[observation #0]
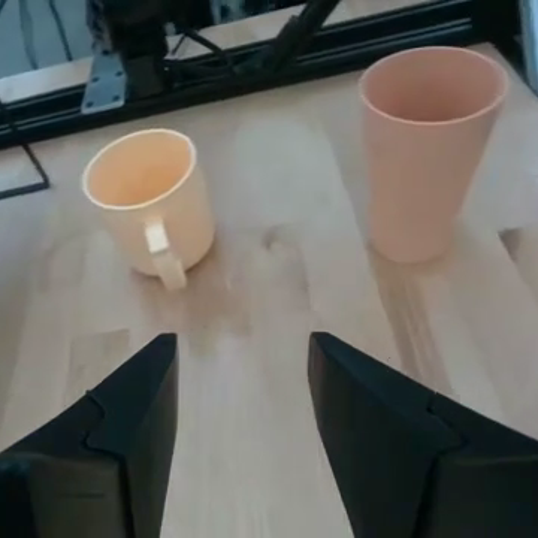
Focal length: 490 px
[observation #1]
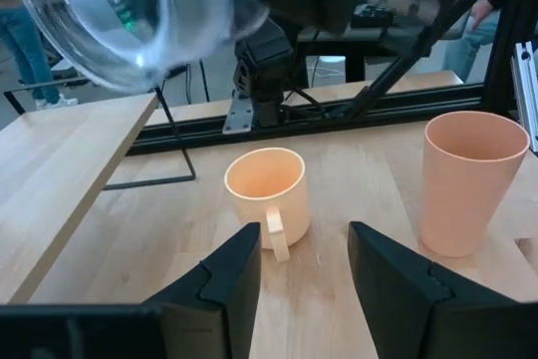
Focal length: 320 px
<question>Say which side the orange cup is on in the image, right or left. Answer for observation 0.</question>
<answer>right</answer>
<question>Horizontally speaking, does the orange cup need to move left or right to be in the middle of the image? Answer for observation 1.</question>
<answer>left</answer>
